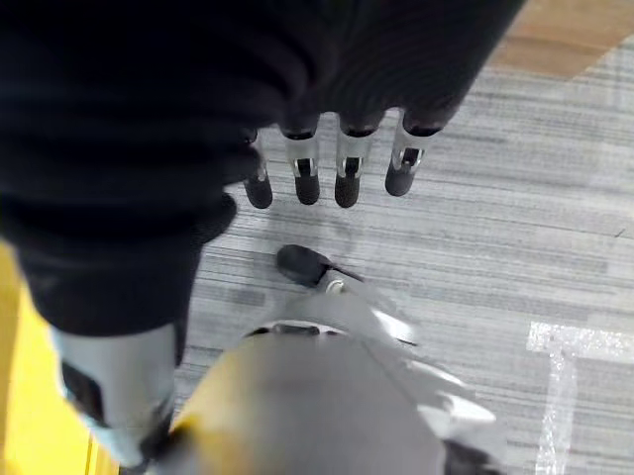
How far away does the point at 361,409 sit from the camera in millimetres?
101

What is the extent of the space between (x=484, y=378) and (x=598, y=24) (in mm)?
629

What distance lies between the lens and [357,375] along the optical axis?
11.8 cm

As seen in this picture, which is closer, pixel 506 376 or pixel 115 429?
pixel 115 429

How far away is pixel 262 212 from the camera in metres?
0.620

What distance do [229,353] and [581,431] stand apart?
0.761m

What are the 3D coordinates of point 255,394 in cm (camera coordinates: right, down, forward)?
(-1.5, 4.6, 10.2)

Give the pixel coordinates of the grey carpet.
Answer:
(515, 217)

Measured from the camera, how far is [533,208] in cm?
59.0

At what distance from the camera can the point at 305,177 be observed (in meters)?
0.194

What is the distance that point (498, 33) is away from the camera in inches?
2.54

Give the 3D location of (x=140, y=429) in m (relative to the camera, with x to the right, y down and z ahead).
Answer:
(-0.035, 0.038, 0.067)

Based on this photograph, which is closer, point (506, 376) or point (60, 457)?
point (60, 457)

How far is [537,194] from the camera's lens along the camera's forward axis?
59.0 centimetres

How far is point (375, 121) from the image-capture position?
0.401ft

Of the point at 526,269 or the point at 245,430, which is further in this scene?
the point at 526,269

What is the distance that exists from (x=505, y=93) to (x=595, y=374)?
55.3 cm

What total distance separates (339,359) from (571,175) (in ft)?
2.295
